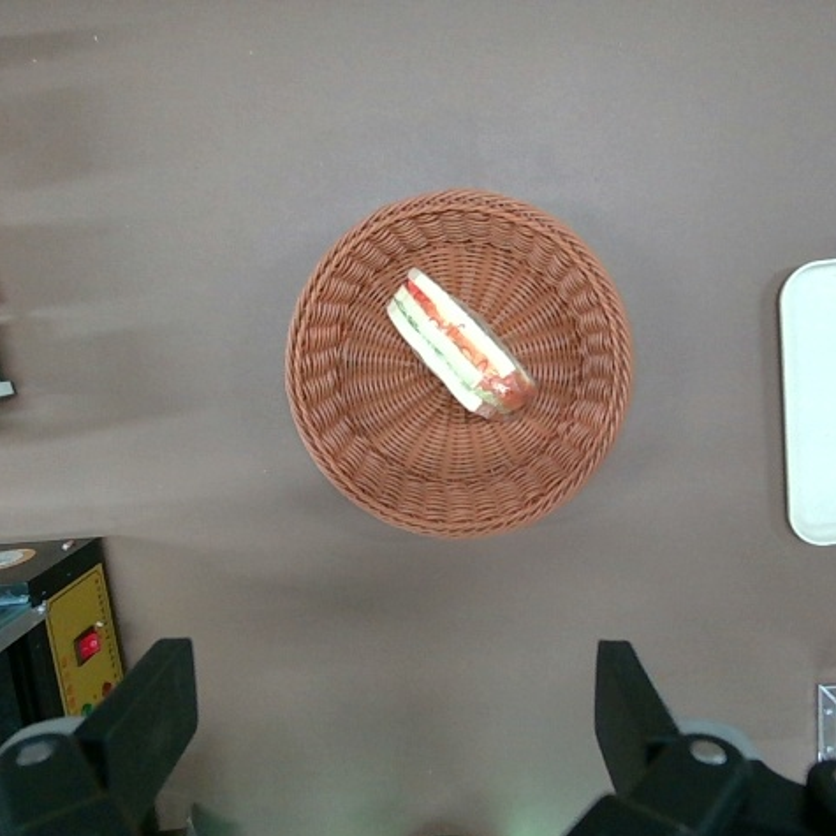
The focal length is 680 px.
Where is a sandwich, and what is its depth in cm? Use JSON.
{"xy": [456, 344], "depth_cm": 52.5}
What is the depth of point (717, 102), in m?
0.589
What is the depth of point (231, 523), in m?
0.663
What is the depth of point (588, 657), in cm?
68.0
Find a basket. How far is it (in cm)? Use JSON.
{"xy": [342, 432], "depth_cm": 62.0}
